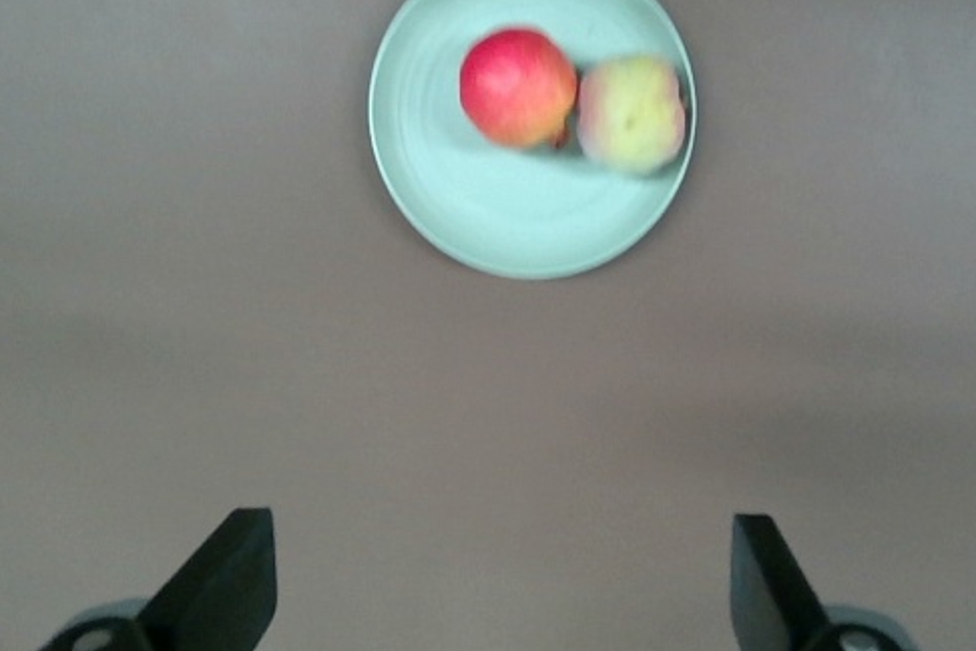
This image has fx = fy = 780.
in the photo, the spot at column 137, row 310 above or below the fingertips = above
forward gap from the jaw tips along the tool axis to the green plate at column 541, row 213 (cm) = 41
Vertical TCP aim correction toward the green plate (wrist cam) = up
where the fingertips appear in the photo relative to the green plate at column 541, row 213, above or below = below
